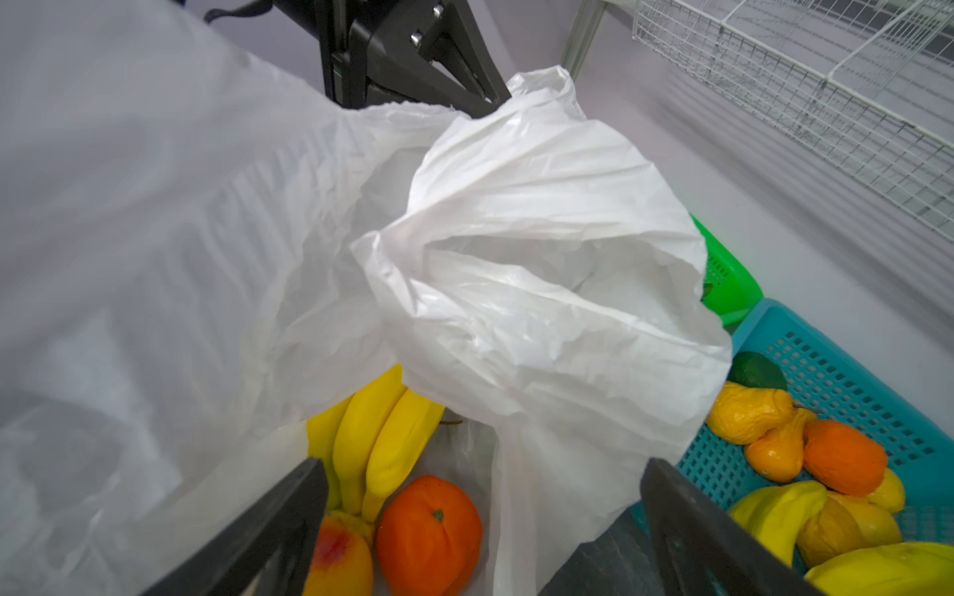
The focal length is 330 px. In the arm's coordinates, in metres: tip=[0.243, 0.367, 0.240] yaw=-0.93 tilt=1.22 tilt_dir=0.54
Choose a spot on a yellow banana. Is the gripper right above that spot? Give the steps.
Yellow banana: at (409, 429)
Going straight down, the gripper lands at: (409, 555)
Gap right in the image ≈ -0.012 m
Gap up in the image ≈ 0.064 m
Image right, in the arm's axes = (cos(yaw), sin(yaw)) = (cos(-0.93), sin(-0.93)) = (0.598, -0.802)
Image up, in the arm's axes = (-sin(yaw), cos(yaw)) = (0.802, 0.598)
Move = gap right * image right + gap up * image up = -0.012 * (0.598, -0.802) + 0.064 * (0.802, 0.598) = (0.044, 0.048) m
Target = tip + move = (0.243, 0.367) + (0.044, 0.048) = (0.287, 0.415) m
Distance to move = sqrt(0.044^2 + 0.048^2) = 0.065 m
Lined up (within 0.02 m)? 0.065 >= 0.02, so no
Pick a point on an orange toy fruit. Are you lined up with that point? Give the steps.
Orange toy fruit: at (432, 528)
Going straight down, the gripper lands at: (409, 555)
Gap right in the image ≈ 0.012 m
Gap up in the image ≈ 0.013 m
Image right, in the arm's axes = (cos(yaw), sin(yaw)) = (cos(-0.93), sin(-0.93)) = (0.598, -0.802)
Image up, in the arm's axes = (-sin(yaw), cos(yaw)) = (0.802, 0.598)
Move = gap right * image right + gap up * image up = 0.012 * (0.598, -0.802) + 0.013 * (0.802, 0.598) = (0.018, -0.002) m
Target = tip + move = (0.243, 0.367) + (0.018, -0.002) = (0.261, 0.365) m
Distance to move = sqrt(0.018^2 + (-0.002)^2) = 0.018 m
Lined up (within 0.02 m)? 0.018 < 0.02, so yes
